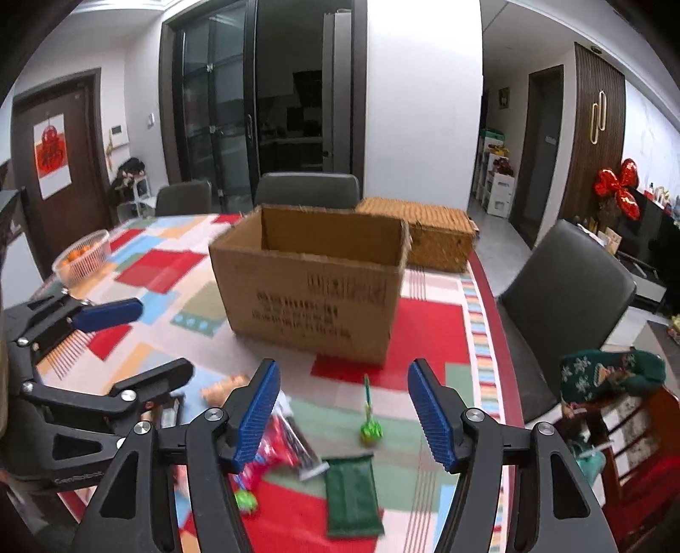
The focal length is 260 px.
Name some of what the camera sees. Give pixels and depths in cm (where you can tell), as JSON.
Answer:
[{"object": "wicker basket", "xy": [437, 238], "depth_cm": 48.9}, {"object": "open empty cardboard box", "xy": [314, 280], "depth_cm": 26.8}, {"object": "cluttered red rack", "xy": [628, 425]}, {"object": "dark green packet", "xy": [353, 494], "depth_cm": 19.5}]

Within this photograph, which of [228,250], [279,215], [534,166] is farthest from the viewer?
[534,166]

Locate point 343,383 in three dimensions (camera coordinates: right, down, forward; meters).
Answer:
(-0.001, 0.113, 0.314)

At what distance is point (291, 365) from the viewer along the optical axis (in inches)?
13.19

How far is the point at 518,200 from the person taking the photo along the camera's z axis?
2689mm

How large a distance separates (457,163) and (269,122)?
2.913 m

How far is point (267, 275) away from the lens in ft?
0.923

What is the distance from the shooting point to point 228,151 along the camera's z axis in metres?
1.531

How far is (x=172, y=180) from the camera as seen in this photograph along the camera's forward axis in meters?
1.646

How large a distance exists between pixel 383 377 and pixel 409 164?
49.74 inches

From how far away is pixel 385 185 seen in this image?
1359 mm

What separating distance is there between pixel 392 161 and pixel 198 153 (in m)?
1.442

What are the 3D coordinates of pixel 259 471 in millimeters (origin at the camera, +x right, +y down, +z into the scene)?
(-84, 177, 208)

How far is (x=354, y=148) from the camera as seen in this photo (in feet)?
4.161

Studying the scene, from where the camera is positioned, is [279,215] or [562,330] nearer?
[279,215]

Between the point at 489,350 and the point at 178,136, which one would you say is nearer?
the point at 489,350

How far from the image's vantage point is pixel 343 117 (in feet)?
4.231

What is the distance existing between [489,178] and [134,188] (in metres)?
4.073
